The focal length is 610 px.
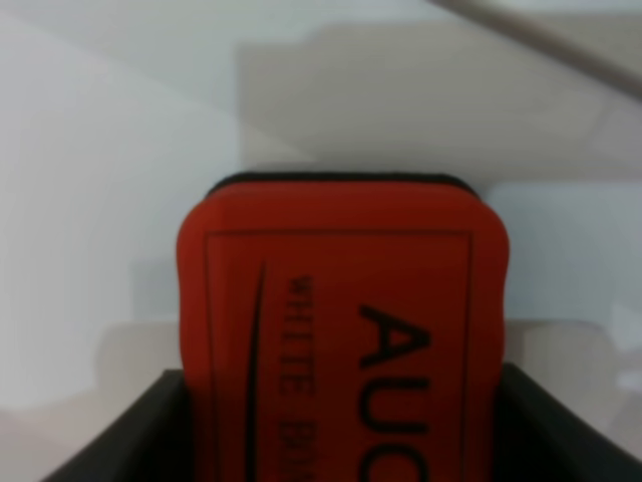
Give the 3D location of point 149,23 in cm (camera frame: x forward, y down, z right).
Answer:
(11.7, -4.2, -3.3)

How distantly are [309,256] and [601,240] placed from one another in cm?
5.8

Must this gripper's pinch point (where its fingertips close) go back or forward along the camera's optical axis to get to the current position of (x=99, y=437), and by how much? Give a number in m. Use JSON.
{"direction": "back", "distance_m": 0.024}

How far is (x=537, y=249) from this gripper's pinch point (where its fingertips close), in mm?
49

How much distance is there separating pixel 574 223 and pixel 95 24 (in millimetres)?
100

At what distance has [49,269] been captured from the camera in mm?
135

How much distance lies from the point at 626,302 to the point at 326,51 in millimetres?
78

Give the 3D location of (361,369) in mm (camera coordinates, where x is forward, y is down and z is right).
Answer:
(113, 24, 7)

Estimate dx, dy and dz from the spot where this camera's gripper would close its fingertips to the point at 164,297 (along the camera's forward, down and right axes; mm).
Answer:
(15, -18, -38)

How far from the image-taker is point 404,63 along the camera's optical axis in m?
0.114

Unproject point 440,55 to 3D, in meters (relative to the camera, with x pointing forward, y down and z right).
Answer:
(0.113, -0.034, 0.022)

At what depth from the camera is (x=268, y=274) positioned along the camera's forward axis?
11.0 cm

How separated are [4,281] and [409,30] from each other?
0.331ft

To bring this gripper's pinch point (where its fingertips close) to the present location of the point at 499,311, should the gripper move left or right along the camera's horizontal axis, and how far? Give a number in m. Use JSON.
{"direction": "right", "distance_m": 0.029}

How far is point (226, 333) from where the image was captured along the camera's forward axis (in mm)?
113

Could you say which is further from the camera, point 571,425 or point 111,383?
point 111,383

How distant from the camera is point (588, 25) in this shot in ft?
0.362

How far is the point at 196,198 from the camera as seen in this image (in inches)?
5.04

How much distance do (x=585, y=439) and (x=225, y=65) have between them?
92 millimetres

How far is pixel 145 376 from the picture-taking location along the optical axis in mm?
142

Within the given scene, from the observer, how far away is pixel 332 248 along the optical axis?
0.109 metres

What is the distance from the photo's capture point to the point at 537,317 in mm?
128
